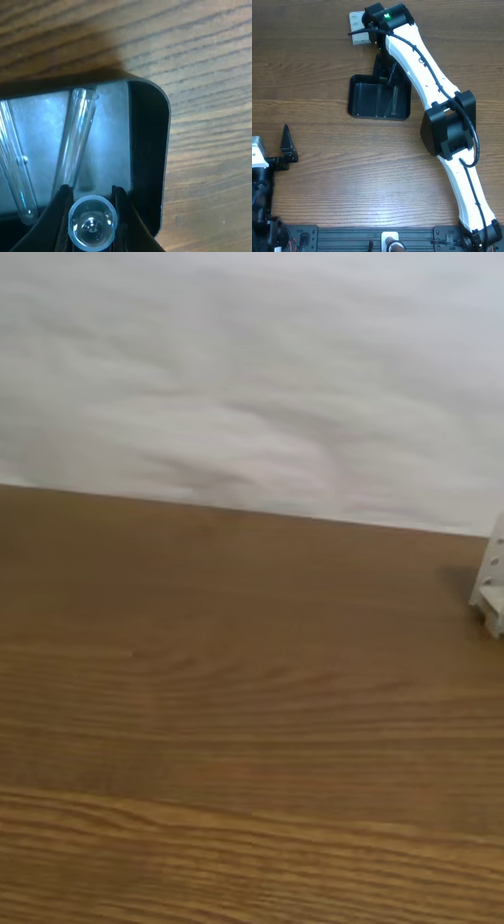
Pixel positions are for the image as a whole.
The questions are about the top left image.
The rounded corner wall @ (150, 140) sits 145 mm from the camera.
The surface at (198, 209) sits 238 mm from the camera.
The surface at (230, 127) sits 194 mm from the camera.
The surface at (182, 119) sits 179 mm from the camera.
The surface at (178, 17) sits 141 mm from the camera.
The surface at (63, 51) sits 131 mm from the camera.
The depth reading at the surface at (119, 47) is 140 mm.
